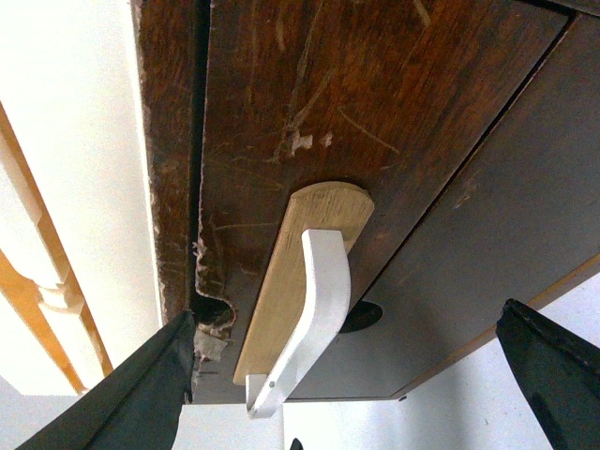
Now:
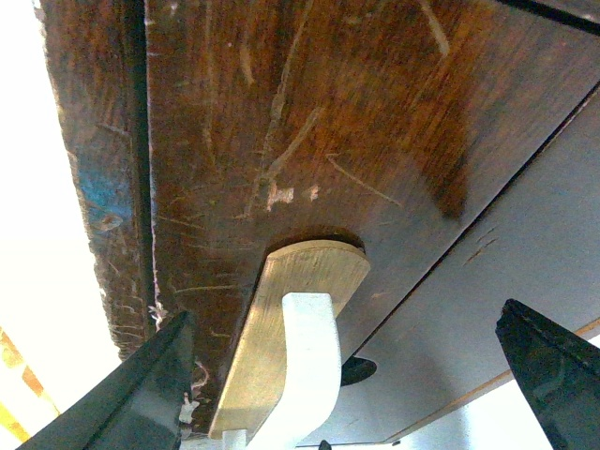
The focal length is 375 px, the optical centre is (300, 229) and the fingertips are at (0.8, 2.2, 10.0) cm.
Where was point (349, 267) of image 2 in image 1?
[356, 206]
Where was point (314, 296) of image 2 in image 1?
[328, 233]
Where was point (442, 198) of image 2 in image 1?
[431, 145]
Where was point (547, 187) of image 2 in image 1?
[518, 137]
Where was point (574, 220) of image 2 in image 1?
[543, 169]
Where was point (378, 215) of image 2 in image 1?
[379, 160]
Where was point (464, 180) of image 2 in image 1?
[448, 129]
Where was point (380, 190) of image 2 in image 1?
[380, 138]
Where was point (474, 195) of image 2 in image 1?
[458, 143]
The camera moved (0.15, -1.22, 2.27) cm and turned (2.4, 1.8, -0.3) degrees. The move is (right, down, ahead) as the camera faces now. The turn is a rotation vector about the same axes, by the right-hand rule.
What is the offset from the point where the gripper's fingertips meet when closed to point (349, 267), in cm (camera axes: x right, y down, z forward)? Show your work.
In image 1: (356, 206)
Lens distortion: small
Corrected for the turn = (356, 206) rotated by (-2.4, -1.8, 0.3) degrees = (344, 222)
Parallax in y = 222 - 267 = -45 px
Pixels from centre = 222 - 229 = -7 px
Depth = (focal length * move down - pixels from centre * move ahead) / parallax = (375 * (-1.22) - (-7) * 2.27) / (-45) = (-457.5 - (-15.89)) / (-45) = -441.61 / (-45) = 9.8 cm
Right of the camera = (x - centre x) * depth / focal length = (349 - 300) * 9.8 / 375 = 1.3 cm
Down from the camera = (y - centre y) * depth / focal length = (267 - 229) * 9.8 / 375 = 1.0 cm
Offset = (right, down, depth) - fingertips = (1.3, 1.0, 9.8) - (0.8, 2.2, 10.0) = (0.5, -1.2, -0.2) cm
Is that point where the fingertips would close? maybe
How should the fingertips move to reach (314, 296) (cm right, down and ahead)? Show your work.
In image 1: (328, 233)
Lens distortion: small
Corrected for the turn = (328, 233) rotated by (-2.4, -1.8, 0.3) degrees = (316, 249)
Parallax in y = 249 - 296 = -47 px
Pixels from centre = 249 - 229 = 20 px
Depth = (focal length * move down - pixels from centre * move ahead) / parallax = (375 * (-1.22) - 20 * 2.27) / (-47) = (-457.5 - 45.4) / (-47) = -502.9 / (-47) = 10.7 cm
Right of the camera = (x - centre x) * depth / focal length = (314 - 300) * 10.7 / 375 = 0.4 cm
Down from the camera = (y - centre y) * depth / focal length = (296 - 229) * 10.7 / 375 = 1.9 cm
Offset = (right, down, depth) - fingertips = (0.4, 1.9, 10.7) - (0.8, 2.2, 10.0) = (-0.4, -0.3, 0.7) cm
Is that point where the fingertips would close? maybe
